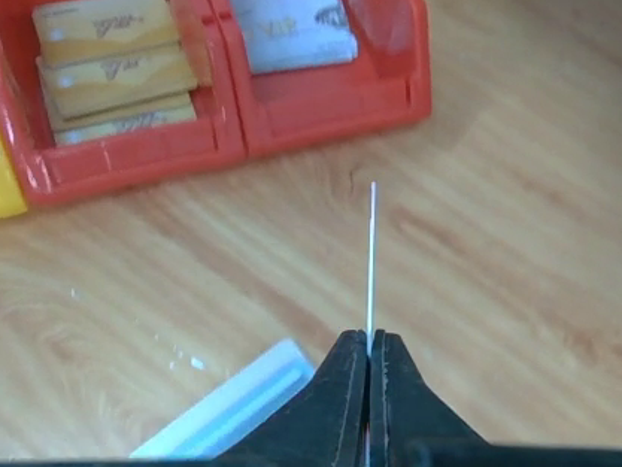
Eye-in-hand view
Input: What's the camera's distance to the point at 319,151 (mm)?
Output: 422 mm
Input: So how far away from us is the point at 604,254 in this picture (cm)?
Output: 40.1 cm
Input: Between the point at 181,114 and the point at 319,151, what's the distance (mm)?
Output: 91 mm
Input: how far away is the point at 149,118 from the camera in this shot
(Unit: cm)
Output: 41.7 cm
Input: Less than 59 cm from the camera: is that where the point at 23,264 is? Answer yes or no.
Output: yes
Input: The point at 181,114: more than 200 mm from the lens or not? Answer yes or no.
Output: yes
